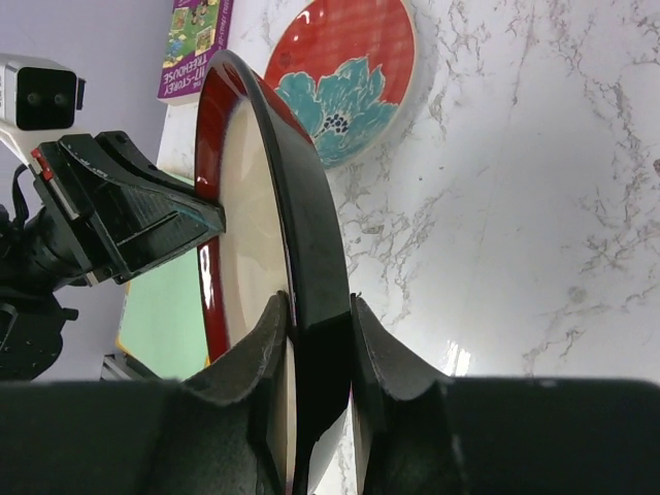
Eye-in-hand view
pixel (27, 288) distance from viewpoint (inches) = 12.3
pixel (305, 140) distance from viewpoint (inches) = 5.2
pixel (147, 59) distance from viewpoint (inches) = 28.1
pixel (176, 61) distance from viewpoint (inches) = 25.7
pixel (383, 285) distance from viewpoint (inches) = 16.3
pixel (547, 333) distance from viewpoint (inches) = 12.6
